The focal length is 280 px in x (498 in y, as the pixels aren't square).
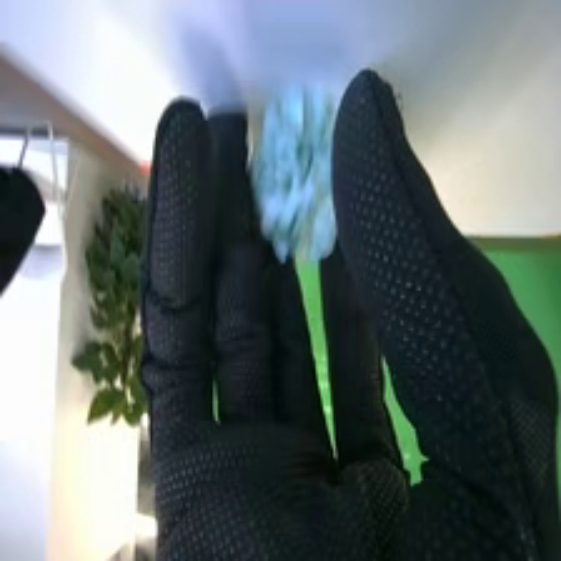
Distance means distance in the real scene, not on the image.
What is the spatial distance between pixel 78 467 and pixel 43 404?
42.7cm

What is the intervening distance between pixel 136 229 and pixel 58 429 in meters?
1.085

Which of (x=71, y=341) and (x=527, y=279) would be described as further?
(x=71, y=341)

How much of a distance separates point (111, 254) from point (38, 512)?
48.88 inches

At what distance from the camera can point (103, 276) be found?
2.414m

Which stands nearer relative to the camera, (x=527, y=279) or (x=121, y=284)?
(x=527, y=279)

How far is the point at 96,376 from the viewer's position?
7.899 feet

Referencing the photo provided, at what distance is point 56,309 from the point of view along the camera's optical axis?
7.291 feet

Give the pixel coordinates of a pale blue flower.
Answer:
(296,164)

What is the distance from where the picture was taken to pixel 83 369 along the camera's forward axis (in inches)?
92.27

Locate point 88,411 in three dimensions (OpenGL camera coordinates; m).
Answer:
(-1.697, -0.656, -2.449)

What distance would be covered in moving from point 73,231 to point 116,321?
528mm

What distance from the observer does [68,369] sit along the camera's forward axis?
2297 mm

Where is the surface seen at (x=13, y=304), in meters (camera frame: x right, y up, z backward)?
(-2.126, -0.114, -2.215)

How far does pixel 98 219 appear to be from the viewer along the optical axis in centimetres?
252.9

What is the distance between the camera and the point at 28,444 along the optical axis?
7.246ft

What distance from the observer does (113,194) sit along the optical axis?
260.7 cm
